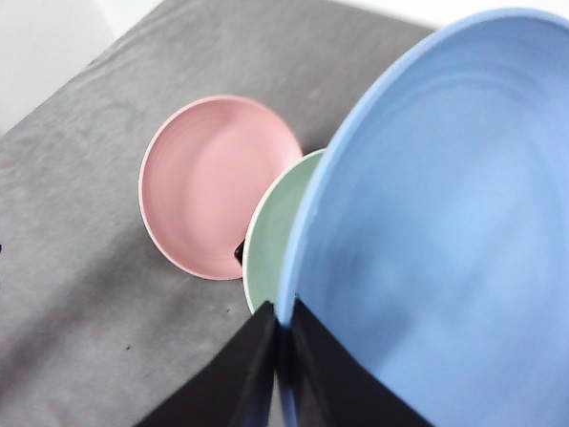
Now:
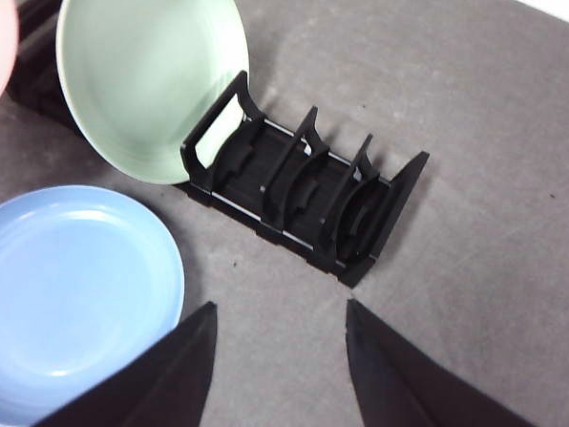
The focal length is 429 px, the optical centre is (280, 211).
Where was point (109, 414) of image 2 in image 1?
on the gripper
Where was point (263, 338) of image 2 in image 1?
out of view
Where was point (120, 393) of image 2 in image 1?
on the gripper
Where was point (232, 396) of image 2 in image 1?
out of view
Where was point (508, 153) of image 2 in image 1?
out of view
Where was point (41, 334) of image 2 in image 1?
out of view
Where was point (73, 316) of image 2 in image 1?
out of view
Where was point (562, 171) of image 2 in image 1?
out of view
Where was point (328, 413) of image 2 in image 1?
out of view
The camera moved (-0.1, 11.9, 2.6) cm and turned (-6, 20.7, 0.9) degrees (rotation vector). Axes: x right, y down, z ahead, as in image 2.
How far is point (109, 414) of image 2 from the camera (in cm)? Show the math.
Match in image 1: it moves with the camera, so can't triangulate
Estimated depth: about 7.1 cm
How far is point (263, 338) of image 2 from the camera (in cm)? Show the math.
Match in image 1: out of view, so can't triangulate
Estimated depth: about 37.5 cm
